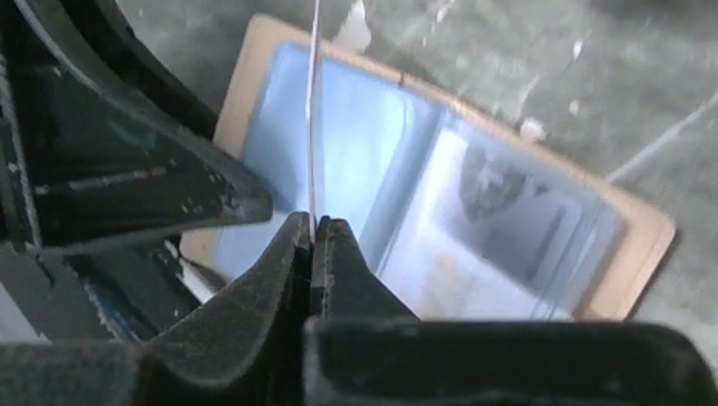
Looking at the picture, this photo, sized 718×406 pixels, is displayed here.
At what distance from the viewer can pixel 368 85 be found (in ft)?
0.774

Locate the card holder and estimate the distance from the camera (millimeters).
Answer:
(482,207), 214 millimeters

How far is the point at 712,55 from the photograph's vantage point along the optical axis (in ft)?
0.587

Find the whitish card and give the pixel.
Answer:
(315, 108)

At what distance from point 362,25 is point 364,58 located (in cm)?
1.3

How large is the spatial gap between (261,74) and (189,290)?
0.122m

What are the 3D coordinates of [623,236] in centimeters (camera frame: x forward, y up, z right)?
(19.8, -1.0, 7.8)

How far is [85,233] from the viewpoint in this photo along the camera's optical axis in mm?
233

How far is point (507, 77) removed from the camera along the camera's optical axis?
0.215m

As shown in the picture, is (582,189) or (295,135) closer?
(582,189)

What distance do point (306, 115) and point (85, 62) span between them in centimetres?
7.7

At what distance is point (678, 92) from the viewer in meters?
0.185

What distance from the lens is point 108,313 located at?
1.170 feet

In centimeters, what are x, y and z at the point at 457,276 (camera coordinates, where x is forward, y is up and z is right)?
(21.9, -2.3, 3.2)

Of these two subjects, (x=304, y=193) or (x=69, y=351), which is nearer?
(x=69, y=351)

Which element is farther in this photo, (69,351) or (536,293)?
(536,293)

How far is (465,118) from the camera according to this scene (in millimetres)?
219

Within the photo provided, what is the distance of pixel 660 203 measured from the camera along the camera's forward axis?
19.2 centimetres

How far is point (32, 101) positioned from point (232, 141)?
0.076 metres
